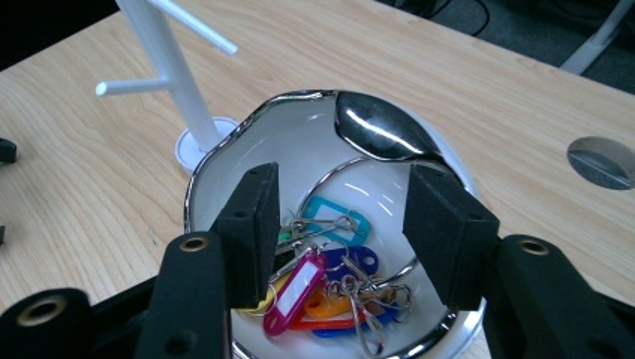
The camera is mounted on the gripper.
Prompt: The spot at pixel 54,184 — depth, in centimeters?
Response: 27.8 cm.

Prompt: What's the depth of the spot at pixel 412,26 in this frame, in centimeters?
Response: 35.6 cm.

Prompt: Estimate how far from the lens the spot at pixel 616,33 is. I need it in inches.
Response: 46.1 in.

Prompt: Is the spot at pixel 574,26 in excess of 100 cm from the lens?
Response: Yes.

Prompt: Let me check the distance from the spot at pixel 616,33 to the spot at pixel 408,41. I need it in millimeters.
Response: 1342 mm.

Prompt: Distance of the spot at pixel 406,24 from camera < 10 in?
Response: No.

